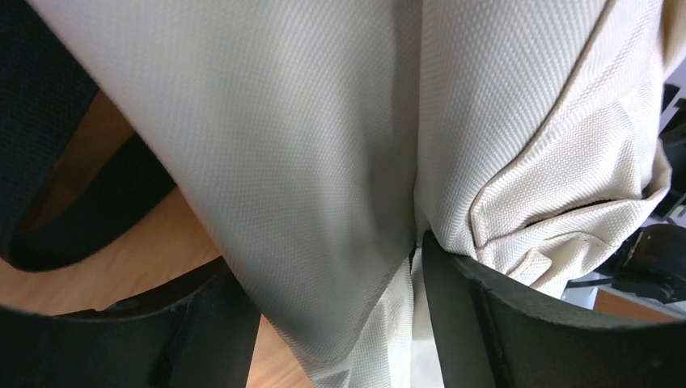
Prompt: What distance separates the bag at column 307, row 145 from the camera? Tell me briefly.
Response: The depth is 3.8 in.

Prompt: Check whether the black strap at column 41, row 121 sits less than 2 in away from the jaw tips. Yes or no?
Response: no

Prompt: sideways offset the bag at column 307, row 145 vs gripper
Tell me briefly.
Response: Looks like 0.4 in to the left.

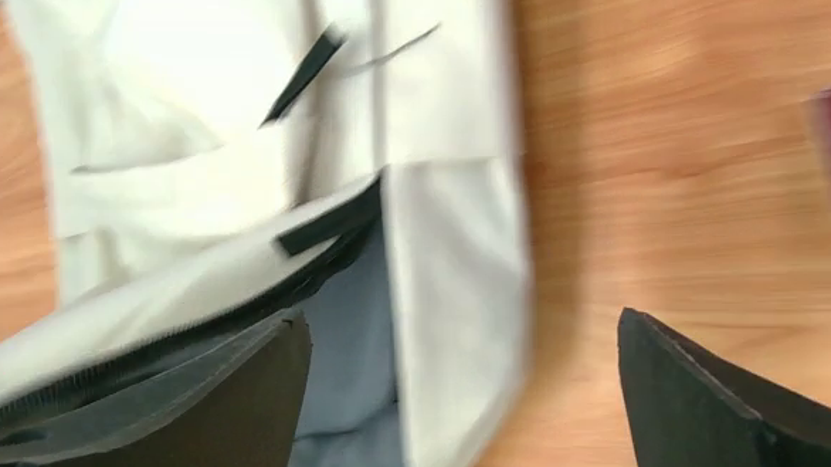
Prompt: What distance separates the bag at column 292, row 88 from the camera? Tell me briefly.
Response: The depth is 10.7 in.

Prompt: sideways offset the bag at column 292, row 88 vs gripper
Tell me briefly.
Response: Looks like 2.8 in to the left.

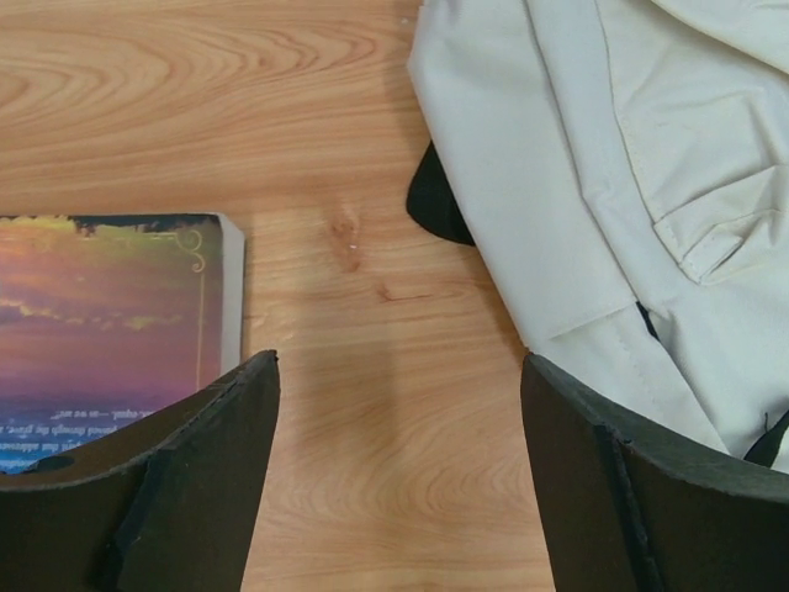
Prompt: What distance separates the paperback book at column 57, row 308 from the camera? Tell me briefly.
Response: The depth is 8.4 in.

Prompt: sideways offset the paperback book at column 57, row 308 vs gripper
Tell me briefly.
Response: Looks like 5.5 in to the left.

